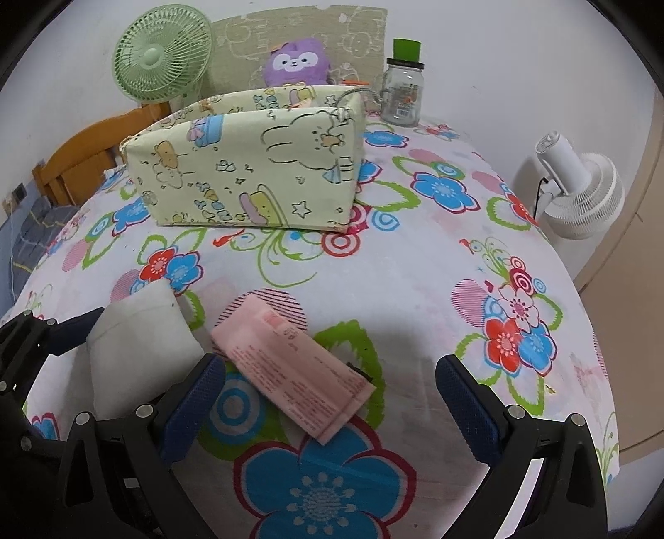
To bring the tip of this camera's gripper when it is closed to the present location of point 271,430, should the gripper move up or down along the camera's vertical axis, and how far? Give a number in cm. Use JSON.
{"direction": "down", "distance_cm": 3.5}

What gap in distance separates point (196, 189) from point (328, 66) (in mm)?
436

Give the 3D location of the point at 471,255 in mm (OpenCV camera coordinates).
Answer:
(115, -23, 184)

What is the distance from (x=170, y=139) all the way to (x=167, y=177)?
0.121 feet

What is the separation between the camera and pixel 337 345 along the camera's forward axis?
5.46 inches

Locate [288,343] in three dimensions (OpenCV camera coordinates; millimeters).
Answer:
(-21, 31, 129)

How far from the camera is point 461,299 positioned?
15.7 cm

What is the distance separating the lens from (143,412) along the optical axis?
0.061 m

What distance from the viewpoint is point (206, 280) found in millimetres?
169

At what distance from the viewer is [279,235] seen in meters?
0.198

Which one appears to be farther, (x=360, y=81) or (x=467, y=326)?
(x=360, y=81)

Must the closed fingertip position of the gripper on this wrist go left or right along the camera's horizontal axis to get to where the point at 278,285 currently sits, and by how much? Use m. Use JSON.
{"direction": "left", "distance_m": 0.035}

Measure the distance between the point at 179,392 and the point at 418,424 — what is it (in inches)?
4.29

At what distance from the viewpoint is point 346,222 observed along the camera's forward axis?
0.598 ft

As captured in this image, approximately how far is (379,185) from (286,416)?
22.7 cm

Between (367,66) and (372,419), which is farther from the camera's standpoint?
(367,66)

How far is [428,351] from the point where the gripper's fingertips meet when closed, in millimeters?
55

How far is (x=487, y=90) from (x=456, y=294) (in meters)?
0.621

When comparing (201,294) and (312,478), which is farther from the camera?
(201,294)

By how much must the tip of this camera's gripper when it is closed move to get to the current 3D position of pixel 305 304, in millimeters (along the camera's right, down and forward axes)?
(-16, -24, 27)

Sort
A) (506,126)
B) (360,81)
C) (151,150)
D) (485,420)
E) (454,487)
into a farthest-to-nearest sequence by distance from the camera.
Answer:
(506,126) > (360,81) > (151,150) > (454,487) > (485,420)

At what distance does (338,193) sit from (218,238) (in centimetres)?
10.4

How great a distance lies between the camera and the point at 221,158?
14.7 centimetres

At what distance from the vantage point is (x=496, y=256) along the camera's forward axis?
184mm

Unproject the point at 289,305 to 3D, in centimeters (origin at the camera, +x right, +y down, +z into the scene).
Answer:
(-2.5, 1.3, 15.6)

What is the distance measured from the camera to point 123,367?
0.094 metres

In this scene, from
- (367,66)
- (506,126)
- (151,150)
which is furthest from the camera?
(506,126)
